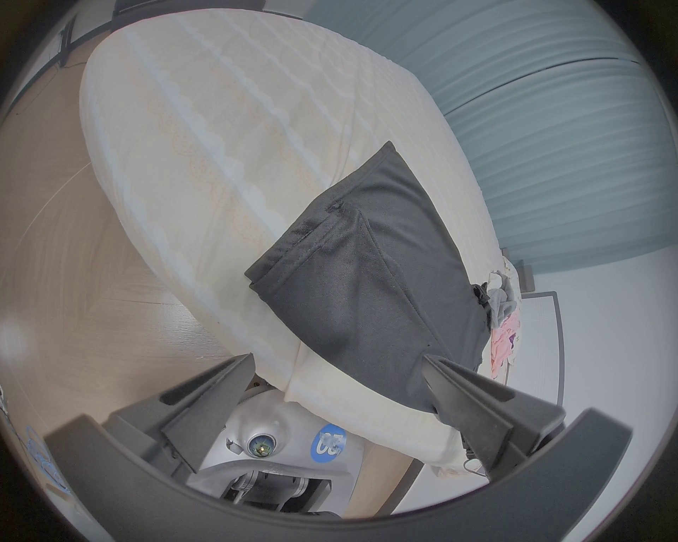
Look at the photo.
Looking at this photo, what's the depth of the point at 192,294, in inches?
4.1 in
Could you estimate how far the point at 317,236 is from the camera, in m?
0.151 m
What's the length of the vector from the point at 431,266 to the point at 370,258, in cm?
15.0 cm
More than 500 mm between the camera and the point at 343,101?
no
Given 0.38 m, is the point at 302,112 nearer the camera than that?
yes
